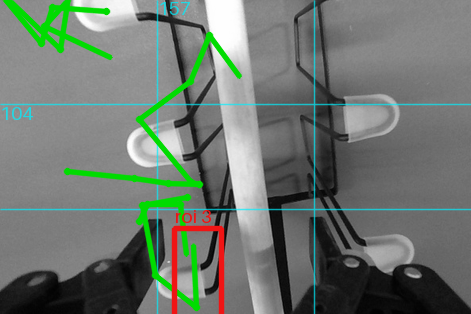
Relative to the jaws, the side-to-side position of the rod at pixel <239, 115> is 0.4 centimetres to the right.
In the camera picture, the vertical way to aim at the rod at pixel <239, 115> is up.
